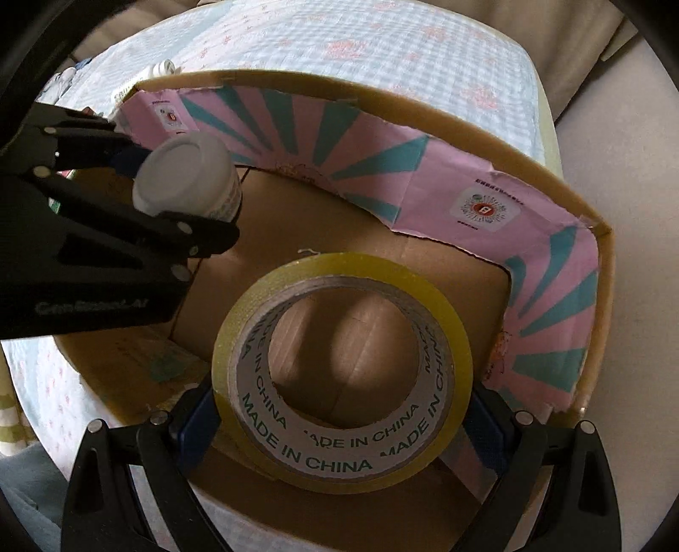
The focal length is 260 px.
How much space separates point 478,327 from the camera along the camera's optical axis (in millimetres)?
155

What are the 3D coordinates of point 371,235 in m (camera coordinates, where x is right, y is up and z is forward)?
(0.020, 0.034, 0.168)

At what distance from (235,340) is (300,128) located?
0.344 ft

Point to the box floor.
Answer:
[382, 251]

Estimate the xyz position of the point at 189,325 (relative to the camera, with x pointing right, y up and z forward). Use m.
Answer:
(-0.109, -0.027, 0.166)

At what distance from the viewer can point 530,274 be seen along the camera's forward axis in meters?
0.129

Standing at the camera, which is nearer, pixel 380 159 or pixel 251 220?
pixel 380 159

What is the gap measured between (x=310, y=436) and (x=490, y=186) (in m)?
0.136

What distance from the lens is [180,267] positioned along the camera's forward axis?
2.77 inches

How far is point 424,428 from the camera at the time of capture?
89 mm

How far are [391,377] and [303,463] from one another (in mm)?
83

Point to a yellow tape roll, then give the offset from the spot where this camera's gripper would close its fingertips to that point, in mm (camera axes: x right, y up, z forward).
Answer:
[344, 370], offset (1, -14, 27)

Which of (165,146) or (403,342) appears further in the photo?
(403,342)

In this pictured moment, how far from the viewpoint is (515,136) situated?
0.177 meters

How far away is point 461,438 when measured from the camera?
0.386ft

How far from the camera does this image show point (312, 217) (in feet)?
0.564

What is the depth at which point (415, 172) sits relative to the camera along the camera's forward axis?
4.36 inches

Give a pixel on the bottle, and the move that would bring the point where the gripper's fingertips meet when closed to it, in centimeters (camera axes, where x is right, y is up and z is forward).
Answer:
[187, 178], offset (-6.5, 8.2, -3.9)

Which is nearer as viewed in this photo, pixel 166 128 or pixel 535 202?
pixel 535 202

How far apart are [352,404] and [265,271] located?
0.102m
